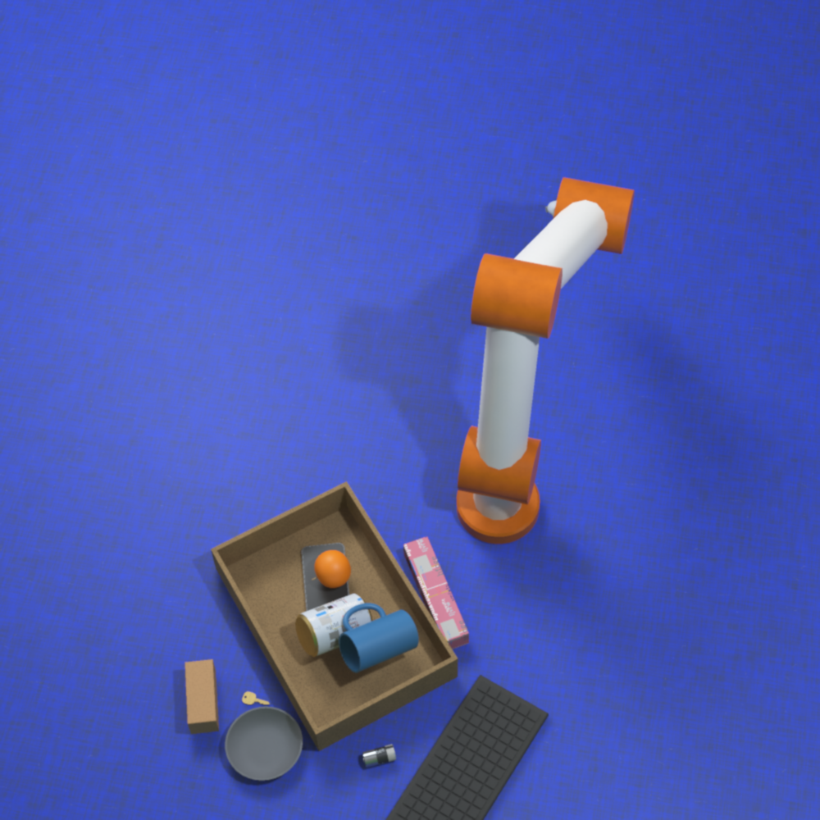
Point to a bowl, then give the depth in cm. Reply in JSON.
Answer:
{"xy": [263, 743], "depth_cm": 290.5}

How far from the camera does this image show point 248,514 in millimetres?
3130

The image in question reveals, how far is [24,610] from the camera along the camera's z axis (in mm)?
3043

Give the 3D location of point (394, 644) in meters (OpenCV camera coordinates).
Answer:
(-0.024, 0.378, 2.890)

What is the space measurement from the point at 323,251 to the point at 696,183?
740 mm

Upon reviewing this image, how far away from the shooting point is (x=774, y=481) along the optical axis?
10.305ft

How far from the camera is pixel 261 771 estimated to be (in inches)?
113.28

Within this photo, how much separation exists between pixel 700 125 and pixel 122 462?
1331mm

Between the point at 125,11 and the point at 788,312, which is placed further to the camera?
the point at 125,11

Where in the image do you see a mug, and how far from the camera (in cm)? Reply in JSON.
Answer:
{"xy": [376, 638], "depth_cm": 287.7}

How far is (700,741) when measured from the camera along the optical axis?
2894 millimetres

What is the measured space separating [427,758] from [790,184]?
1.369 meters

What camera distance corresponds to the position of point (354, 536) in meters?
3.099

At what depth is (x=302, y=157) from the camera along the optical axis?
354.7 cm

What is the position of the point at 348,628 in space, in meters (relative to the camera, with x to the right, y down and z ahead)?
(-0.099, 0.355, 2.906)

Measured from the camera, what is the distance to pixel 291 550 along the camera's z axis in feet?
10.131

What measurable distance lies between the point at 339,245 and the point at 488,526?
2.246 feet

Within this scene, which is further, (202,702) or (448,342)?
(448,342)

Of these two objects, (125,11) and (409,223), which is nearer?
(409,223)
